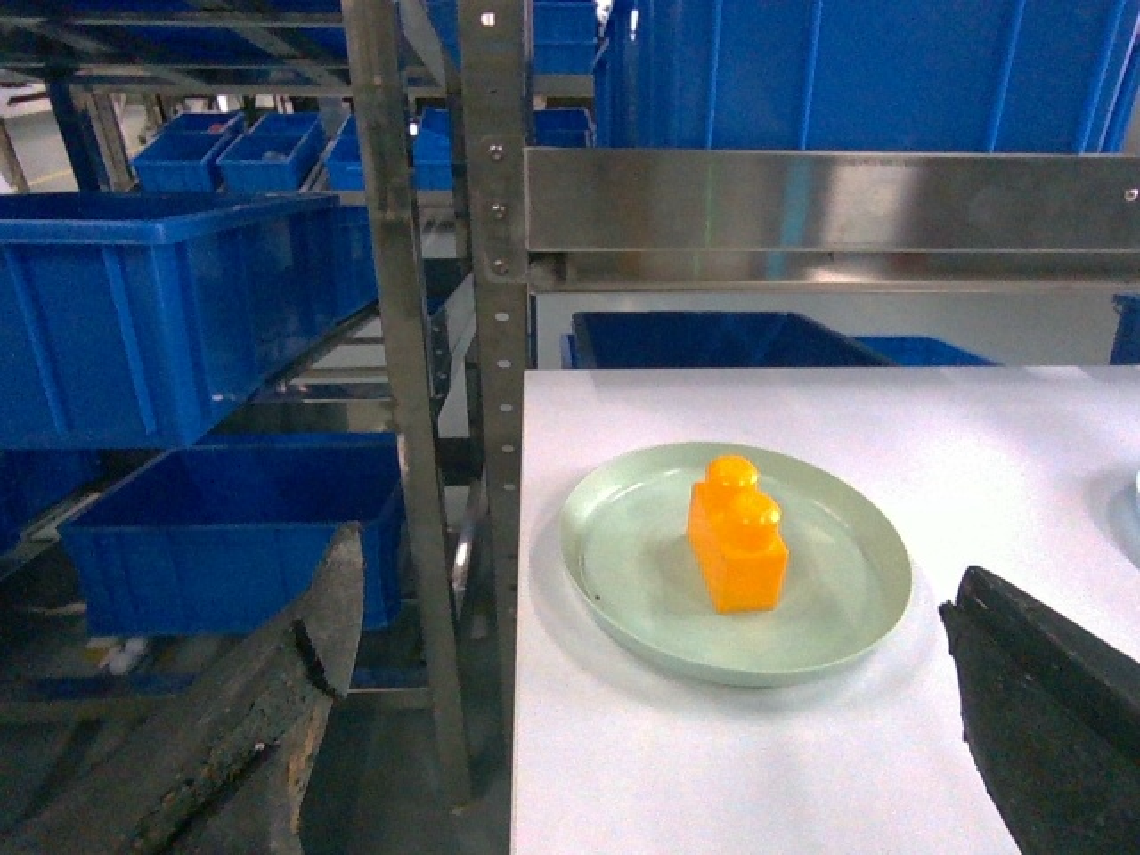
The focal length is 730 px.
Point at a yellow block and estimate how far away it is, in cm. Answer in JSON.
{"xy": [740, 537], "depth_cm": 33.5}
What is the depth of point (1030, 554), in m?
0.40
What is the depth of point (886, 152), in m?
0.49
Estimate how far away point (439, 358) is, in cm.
74.2
